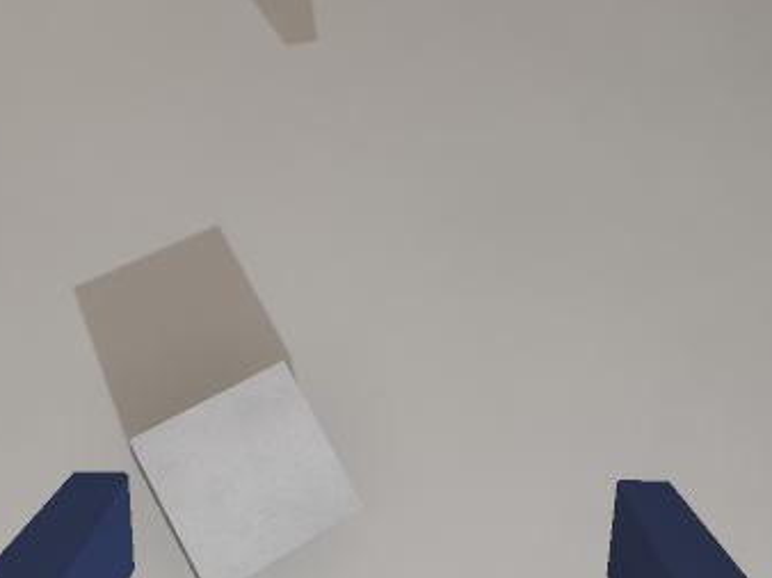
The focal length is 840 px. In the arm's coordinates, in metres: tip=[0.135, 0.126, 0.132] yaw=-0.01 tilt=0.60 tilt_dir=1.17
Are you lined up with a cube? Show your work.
Cube: pixel (243, 478)
Going straight down, the gripper lands at: (298, 530)
Error right in the image ≈ -0.014 m
Error up in the image ≈ 0.013 m
Image right, in the arm's axes = (cos(yaw), sin(yaw)) = (cos(-0.01), sin(-0.01)) = (1.000, -0.010)
Image up, in the arm's axes = (-sin(yaw), cos(yaw)) = (0.010, 1.000)
Move = error right × image right + error up × image up = -0.014 × (1.000, -0.010) + 0.013 × (0.010, 1.000) = (-0.014, 0.013) m
Target = tip + move = (0.135, 0.126) + (-0.014, 0.013) = (0.121, 0.139) m
Distance to move = √((-0.014)² + 0.013²) = 0.019 m
Lined up (within 0.02 m)? 0.019 < 0.02, so yes
